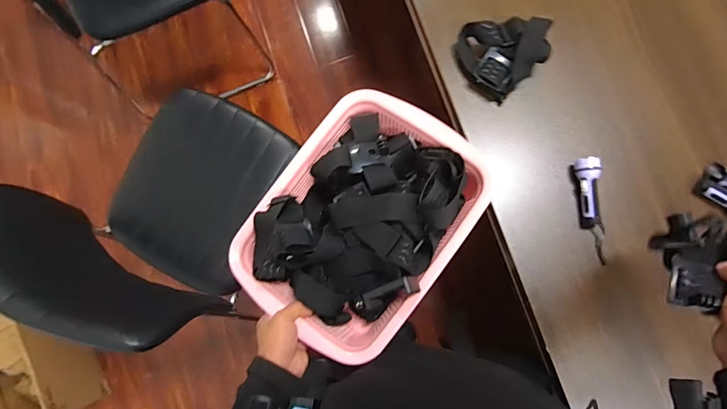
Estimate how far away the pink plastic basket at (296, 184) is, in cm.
56.9
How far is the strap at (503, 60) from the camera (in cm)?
65.2
